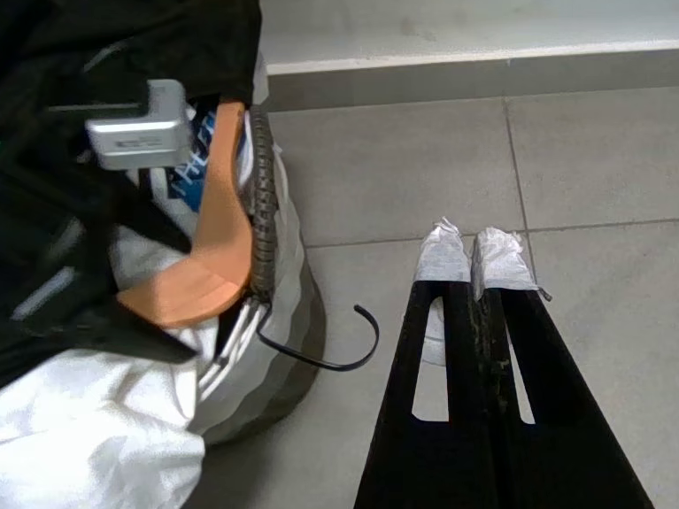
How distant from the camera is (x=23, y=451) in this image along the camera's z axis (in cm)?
33.6

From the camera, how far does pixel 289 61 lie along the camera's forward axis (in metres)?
0.83

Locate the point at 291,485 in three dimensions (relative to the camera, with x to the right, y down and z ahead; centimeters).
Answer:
(-5.1, 26.1, 66.5)

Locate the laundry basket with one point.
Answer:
(284, 335)

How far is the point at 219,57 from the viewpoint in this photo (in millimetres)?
450

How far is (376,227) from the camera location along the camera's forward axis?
0.79 meters

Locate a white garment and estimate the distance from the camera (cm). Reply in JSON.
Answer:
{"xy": [64, 461], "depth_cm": 33.2}

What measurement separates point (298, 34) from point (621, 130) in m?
0.48

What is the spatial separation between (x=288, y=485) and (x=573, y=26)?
2.252 feet

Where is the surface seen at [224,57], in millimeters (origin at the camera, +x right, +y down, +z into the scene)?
(-83, -147, 448)

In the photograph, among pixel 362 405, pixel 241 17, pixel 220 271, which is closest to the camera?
pixel 220 271

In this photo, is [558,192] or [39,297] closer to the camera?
[39,297]

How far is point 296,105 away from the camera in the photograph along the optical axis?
2.903ft

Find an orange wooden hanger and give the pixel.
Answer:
(204, 249)

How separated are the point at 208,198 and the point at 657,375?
557 mm

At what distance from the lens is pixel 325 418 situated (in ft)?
2.27

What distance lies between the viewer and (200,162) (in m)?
0.42

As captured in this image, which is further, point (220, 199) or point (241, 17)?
point (241, 17)

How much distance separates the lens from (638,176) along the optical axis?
0.76 m

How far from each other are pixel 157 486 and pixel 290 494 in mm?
325
